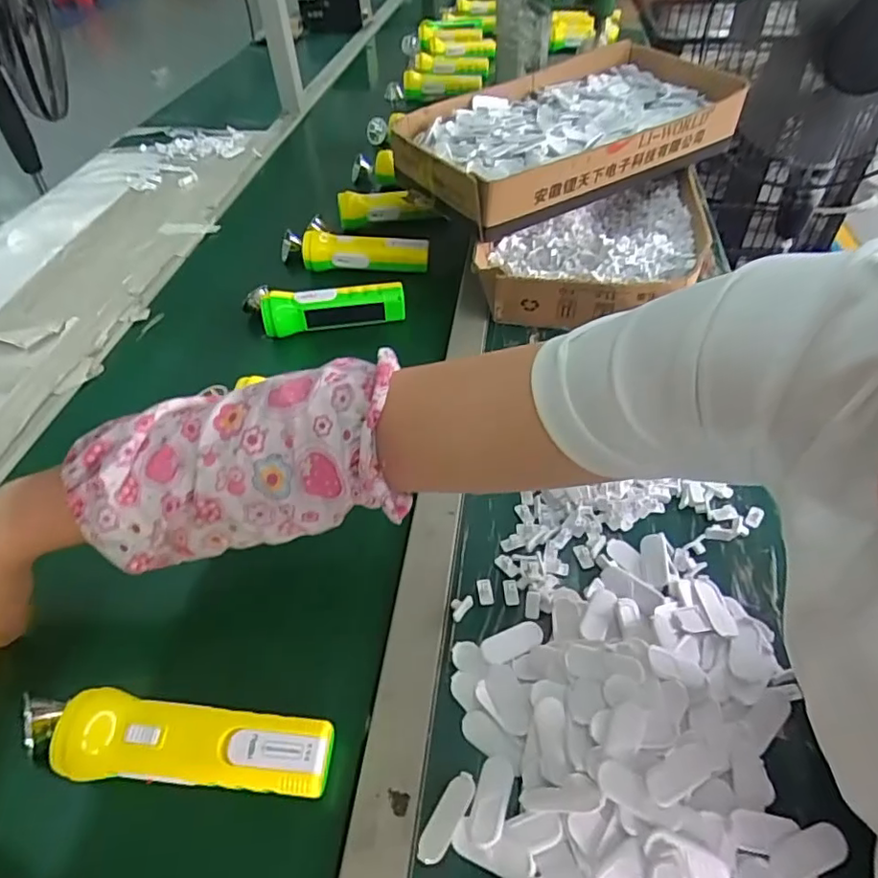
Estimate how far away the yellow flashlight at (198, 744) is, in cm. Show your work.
Endpoints: (23, 728), (332, 752)
Physical span ≈ 19.9 cm
Apparent span = sqrt((332 - 23)^2 + (752 - 728)^2) = 310 px
Focal length ≈ 580 px
Depth = focal length * physical span / apparent span = 580 * 19.9 / 310 = 37.2 cm
